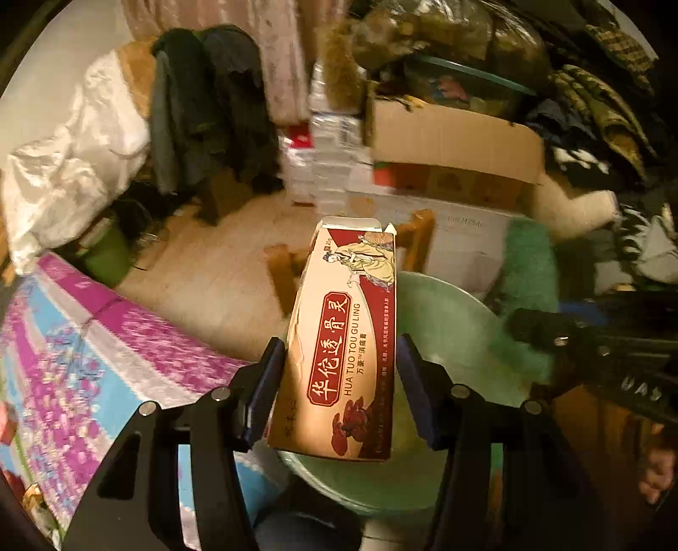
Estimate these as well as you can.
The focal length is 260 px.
Of the spot at pixel x=315, y=487 and the spot at pixel x=284, y=63, the one farther from the camera is the spot at pixel x=284, y=63.
Along the camera's viewing axis, the spot at pixel x=235, y=345 is 0.822 meters out.
From the lens, the spot at pixel x=205, y=301 is about 0.938 meters away.
